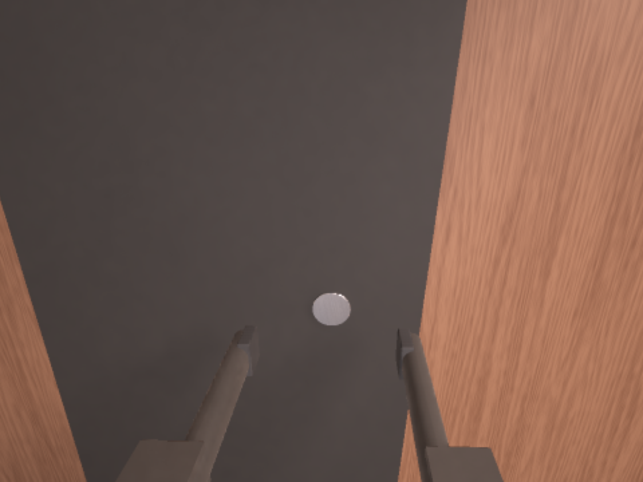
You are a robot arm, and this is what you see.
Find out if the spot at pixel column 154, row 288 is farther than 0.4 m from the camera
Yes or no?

no

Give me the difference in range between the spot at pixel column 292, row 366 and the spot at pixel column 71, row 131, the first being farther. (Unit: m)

about 0.044 m

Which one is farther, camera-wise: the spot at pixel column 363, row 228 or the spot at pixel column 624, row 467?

the spot at pixel column 624, row 467

